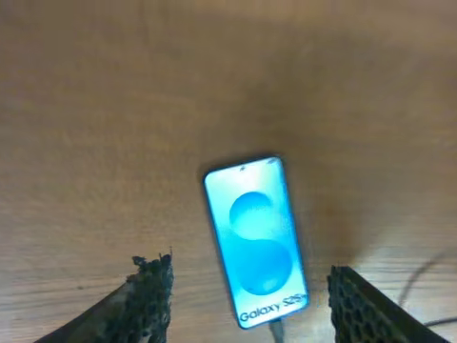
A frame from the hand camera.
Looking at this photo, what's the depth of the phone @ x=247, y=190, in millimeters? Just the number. 285
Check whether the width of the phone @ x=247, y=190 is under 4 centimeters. no
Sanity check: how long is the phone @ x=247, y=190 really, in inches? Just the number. 6.1
